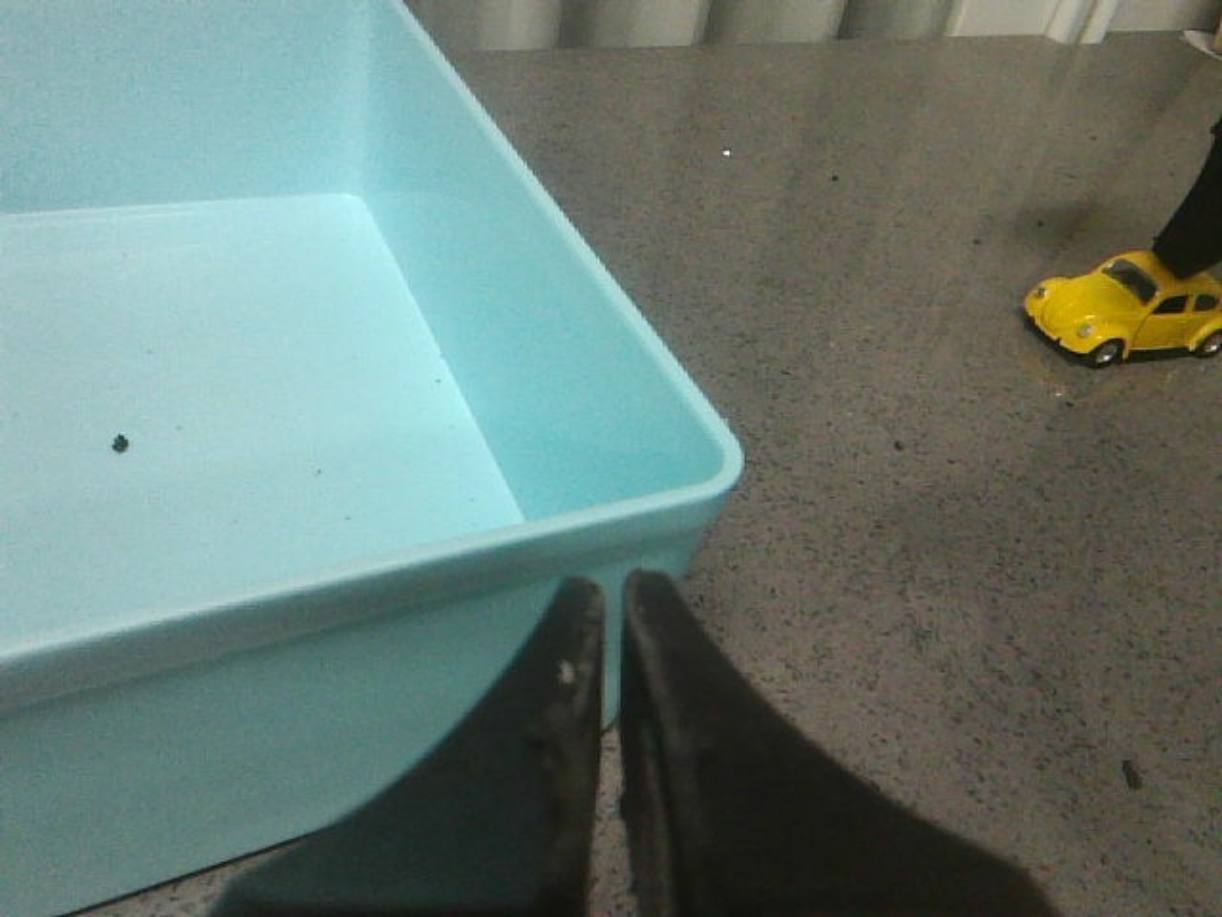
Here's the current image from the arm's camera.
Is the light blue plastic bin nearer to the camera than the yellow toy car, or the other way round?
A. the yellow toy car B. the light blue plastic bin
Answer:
B.
